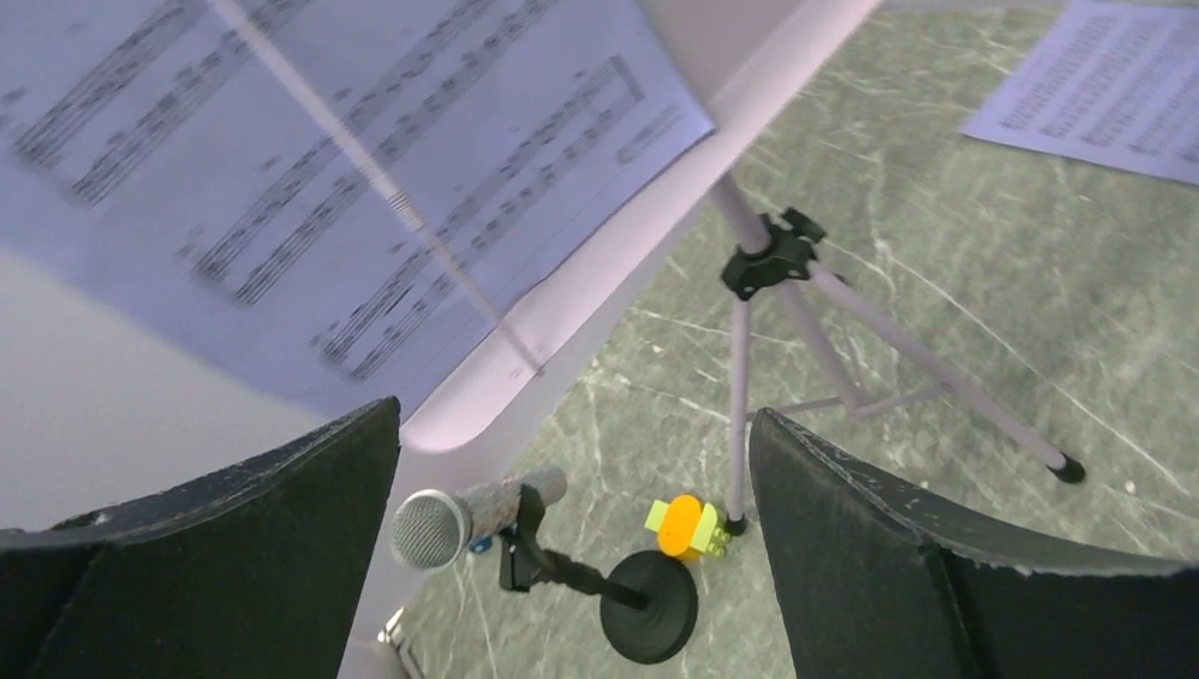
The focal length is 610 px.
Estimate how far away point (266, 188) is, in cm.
20.2
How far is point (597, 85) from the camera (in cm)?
24.7
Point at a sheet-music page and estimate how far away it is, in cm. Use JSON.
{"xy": [188, 198], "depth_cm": 19.2}
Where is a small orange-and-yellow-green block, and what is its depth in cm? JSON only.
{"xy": [685, 519], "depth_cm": 62.6}
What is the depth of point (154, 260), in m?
0.19
